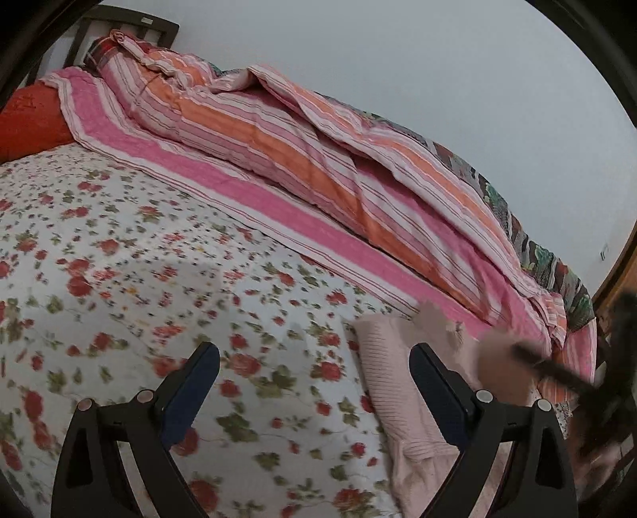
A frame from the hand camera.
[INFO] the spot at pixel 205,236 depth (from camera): 23.9 cm
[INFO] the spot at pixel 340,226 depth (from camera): 40.5 cm
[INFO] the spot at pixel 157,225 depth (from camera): 21.2 cm
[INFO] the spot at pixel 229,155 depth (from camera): 35.3 cm
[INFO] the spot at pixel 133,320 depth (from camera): 13.4 cm
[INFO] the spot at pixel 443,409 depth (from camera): 7.4 cm
